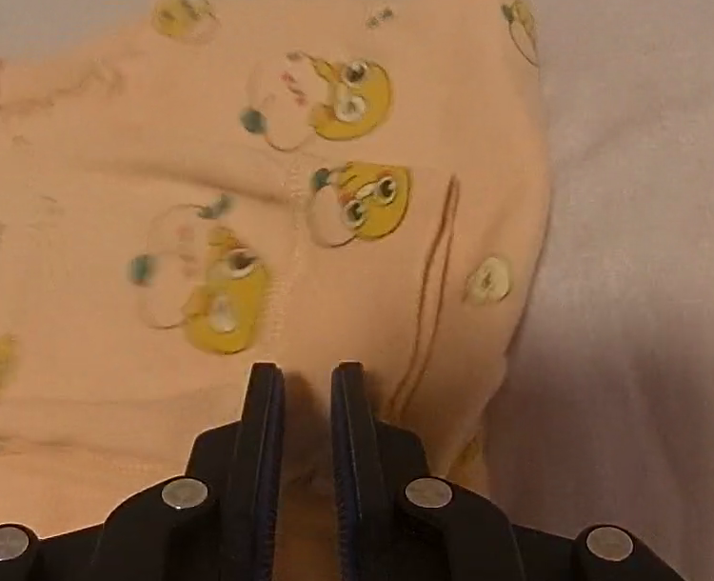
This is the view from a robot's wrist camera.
Input: What's the range from the camera to the peach garment at <125, 196>?
Output: The depth is 16.5 cm.
Input: Would you say the spot at <466, 441> or the spot at <396, 578> is farther from the camera?
Output: The spot at <466, 441> is the more distant one.
Input: Checking: how far is the spot at <483, 183> from my camera right now?
Output: It's 14.5 cm away.
Input: What's the depth of the spot at <378, 455> in this frame?
Output: 9.0 cm.
Input: how far the spot at <253, 230> from the peach garment at <125, 196>
Output: ~4.4 cm
Input: Could you tell me how far apart the spot at <378, 455> and the spot at <396, 578> really are?
Output: The distance is about 2.3 cm.
